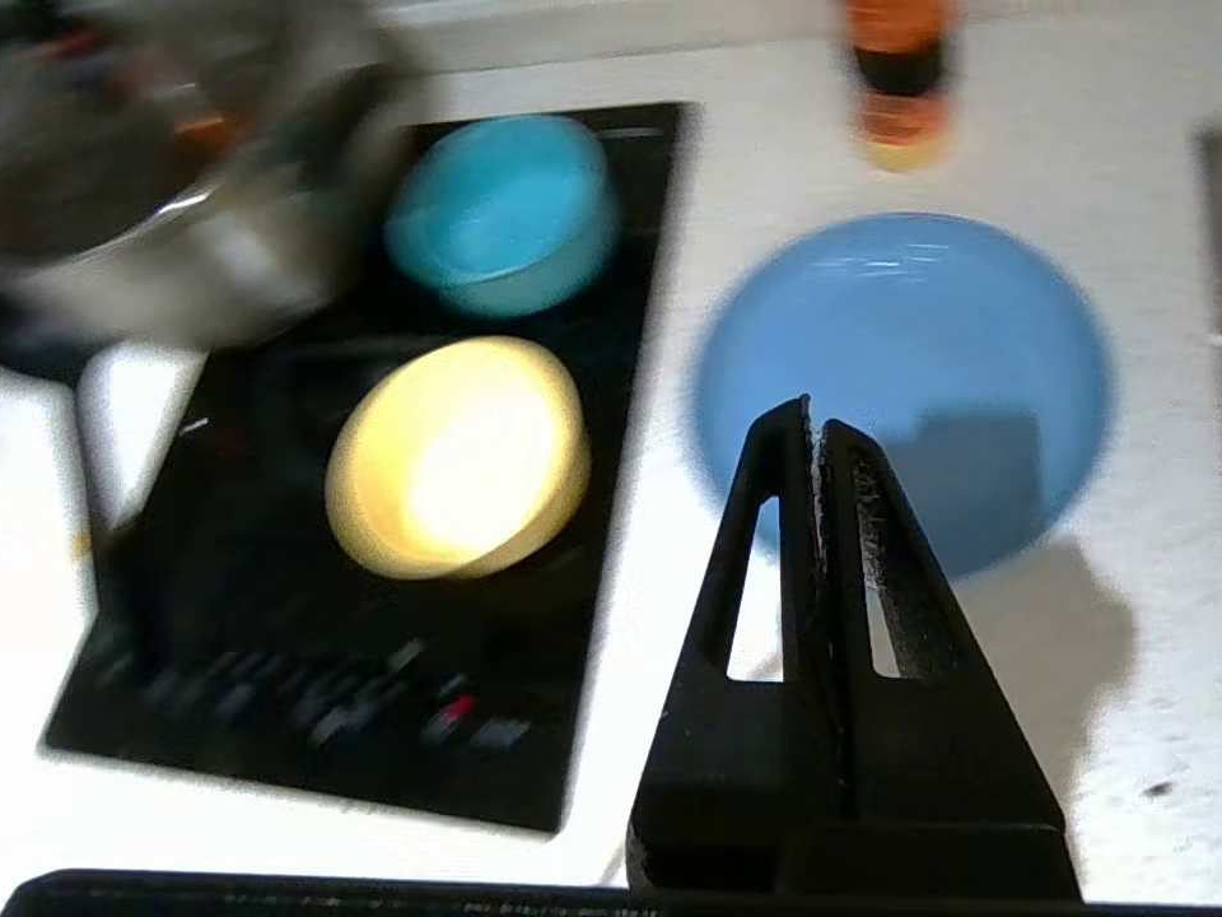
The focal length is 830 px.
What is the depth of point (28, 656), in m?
0.475
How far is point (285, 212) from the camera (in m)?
0.445
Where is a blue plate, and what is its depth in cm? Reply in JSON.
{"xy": [903, 344], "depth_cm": 42.3}
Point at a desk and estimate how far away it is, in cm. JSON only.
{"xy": [1181, 662], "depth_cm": 34.4}
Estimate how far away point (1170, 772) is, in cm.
33.1
